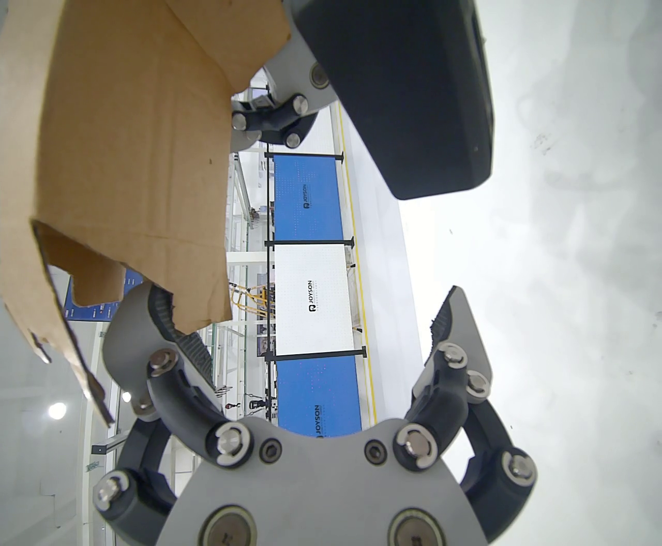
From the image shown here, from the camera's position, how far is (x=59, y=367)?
3886 millimetres

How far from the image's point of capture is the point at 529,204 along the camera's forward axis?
0.854 feet

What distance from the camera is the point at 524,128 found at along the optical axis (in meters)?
0.259

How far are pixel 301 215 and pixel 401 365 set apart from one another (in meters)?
2.213

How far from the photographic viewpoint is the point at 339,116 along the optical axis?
377.3 cm

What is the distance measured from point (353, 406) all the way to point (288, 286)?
156.2 centimetres

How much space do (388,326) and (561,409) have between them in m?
2.065

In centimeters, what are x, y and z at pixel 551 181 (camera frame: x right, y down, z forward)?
(23.1, -9.9, 23.6)

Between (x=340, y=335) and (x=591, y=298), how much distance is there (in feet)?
9.321

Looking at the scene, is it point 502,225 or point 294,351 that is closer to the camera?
point 502,225

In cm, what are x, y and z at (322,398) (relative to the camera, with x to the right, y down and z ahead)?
(0.2, 131.5, 272.9)

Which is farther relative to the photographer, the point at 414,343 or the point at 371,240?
the point at 371,240

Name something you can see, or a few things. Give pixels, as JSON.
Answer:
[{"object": "carton", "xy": [130, 129]}]

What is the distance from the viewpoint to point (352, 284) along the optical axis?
3.226 m

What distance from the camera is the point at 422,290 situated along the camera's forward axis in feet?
1.568

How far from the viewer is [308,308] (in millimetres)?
3001

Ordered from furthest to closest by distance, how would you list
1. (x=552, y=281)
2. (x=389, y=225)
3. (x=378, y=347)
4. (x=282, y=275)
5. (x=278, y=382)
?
1. (x=282, y=275)
2. (x=278, y=382)
3. (x=378, y=347)
4. (x=389, y=225)
5. (x=552, y=281)

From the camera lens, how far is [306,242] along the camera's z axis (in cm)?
320.1
